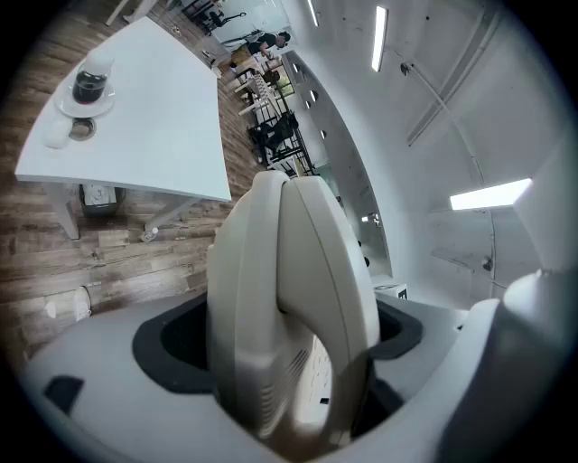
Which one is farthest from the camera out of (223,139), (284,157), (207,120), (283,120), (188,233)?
(284,157)

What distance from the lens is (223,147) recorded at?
1.62m

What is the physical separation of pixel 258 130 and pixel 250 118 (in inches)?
35.73

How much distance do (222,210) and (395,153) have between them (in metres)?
3.30

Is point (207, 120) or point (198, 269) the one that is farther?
point (198, 269)

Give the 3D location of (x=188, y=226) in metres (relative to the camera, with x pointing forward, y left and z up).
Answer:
(0.956, 0.800, 0.025)

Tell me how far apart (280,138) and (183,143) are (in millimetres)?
2447

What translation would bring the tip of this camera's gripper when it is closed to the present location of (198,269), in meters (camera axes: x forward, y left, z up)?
(0.843, 0.722, -0.261)

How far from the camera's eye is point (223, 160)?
500 millimetres

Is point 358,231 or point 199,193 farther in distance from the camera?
point 358,231

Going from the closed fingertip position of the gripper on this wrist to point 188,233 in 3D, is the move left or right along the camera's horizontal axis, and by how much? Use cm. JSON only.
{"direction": "left", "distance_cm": 79.7}

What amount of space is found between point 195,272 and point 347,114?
12.534 ft

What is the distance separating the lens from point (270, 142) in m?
2.35

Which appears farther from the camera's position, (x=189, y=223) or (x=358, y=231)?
(x=358, y=231)

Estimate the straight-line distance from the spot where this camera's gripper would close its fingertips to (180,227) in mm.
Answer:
1135

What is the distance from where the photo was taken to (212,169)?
42.7cm

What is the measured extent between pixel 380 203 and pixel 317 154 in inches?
98.09

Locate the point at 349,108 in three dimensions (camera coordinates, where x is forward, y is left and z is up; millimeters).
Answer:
(2317, -1365, 2704)

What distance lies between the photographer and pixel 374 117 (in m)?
2.15

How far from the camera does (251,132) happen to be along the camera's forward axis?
2.52 meters

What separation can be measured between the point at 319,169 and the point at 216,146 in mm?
3954

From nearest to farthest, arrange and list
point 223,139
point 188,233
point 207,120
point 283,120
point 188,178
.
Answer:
point 188,178
point 207,120
point 188,233
point 223,139
point 283,120

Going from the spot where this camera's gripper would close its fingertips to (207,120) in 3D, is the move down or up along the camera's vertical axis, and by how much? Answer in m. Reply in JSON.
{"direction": "up", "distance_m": 0.512}

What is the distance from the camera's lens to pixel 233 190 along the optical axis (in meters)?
1.67

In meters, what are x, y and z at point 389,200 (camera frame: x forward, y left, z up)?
(2.357, -2.049, 0.592)

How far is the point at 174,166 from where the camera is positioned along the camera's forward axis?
28.2 centimetres

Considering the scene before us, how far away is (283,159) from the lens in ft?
9.77
